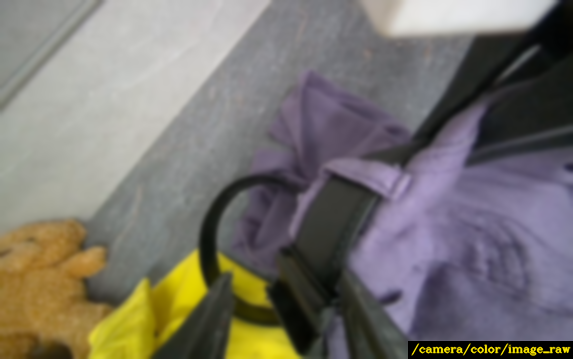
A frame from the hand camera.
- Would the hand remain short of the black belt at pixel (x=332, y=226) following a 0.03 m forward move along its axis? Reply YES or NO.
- NO
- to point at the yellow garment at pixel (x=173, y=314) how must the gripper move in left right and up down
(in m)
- Just 0.170 m to the left and 0.230 m down.
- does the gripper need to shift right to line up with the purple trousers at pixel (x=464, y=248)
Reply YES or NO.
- YES
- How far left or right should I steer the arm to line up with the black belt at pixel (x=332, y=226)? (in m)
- Looks like 0.022 m to the right.
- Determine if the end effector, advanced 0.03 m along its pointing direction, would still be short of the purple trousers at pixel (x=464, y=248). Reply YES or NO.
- NO
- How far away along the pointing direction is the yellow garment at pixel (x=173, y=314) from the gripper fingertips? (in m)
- About 0.117 m.
